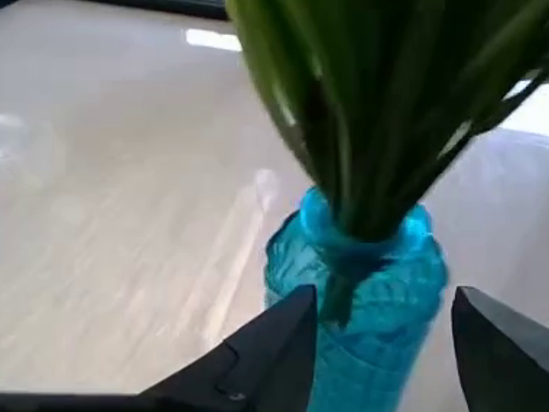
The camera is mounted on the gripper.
depth order point (111, 304) vs point (373, 304) - farther: Point (111, 304).
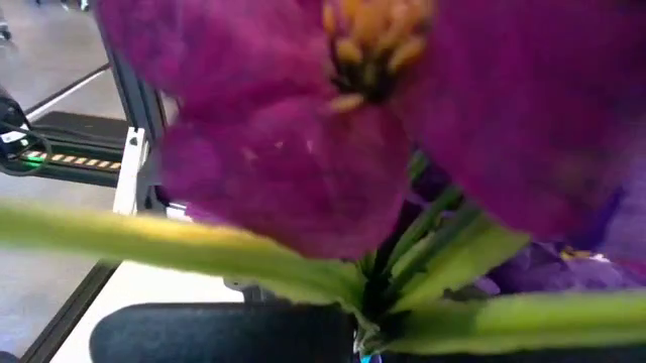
depth order point (80, 164) vs point (158, 274) - farther: Point (80, 164).
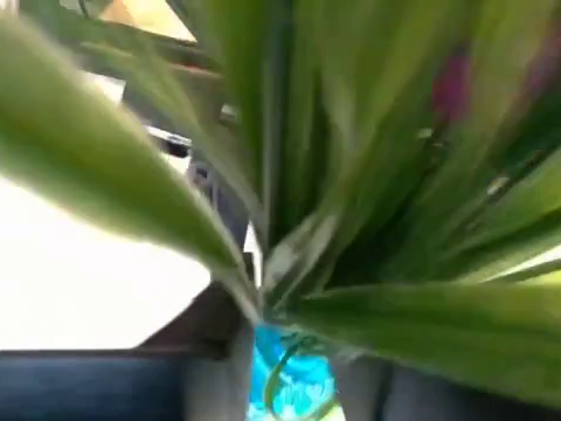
depth order point (12, 211) vs point (49, 402) - farther: Point (12, 211).
